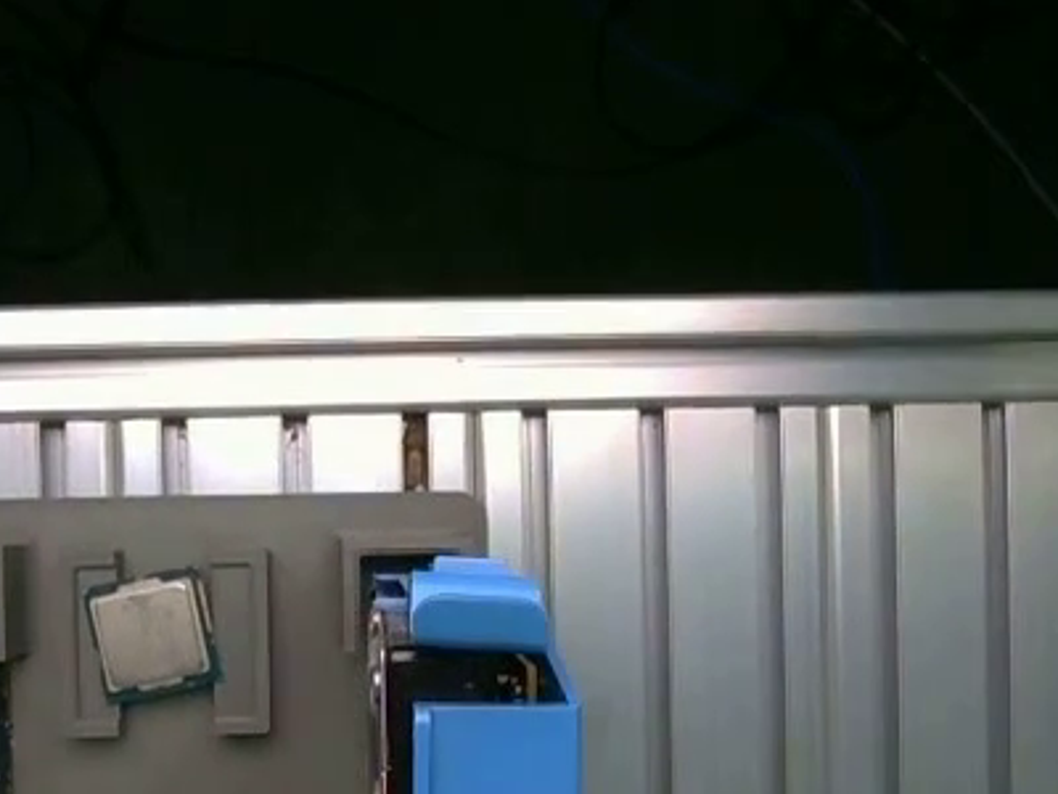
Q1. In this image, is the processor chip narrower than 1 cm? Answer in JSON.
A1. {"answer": false}

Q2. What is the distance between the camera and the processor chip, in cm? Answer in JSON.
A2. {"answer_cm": 32.6}

